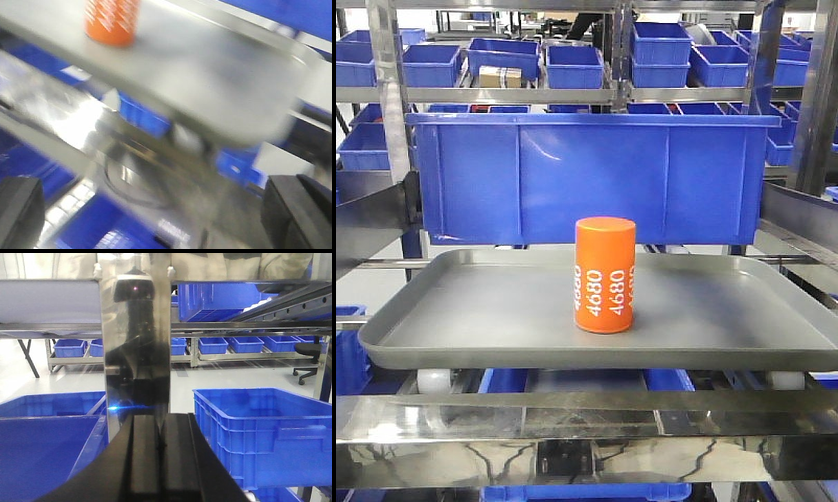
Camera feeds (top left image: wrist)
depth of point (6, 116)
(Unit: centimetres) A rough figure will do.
Roughly 24 cm.
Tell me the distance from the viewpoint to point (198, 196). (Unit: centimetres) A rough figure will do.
Somewhere near 21 cm.
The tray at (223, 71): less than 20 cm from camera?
no
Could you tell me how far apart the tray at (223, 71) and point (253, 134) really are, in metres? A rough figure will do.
Best guess: 0.10 m.
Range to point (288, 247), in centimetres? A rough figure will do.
Maybe 10 cm.
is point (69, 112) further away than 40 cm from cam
no
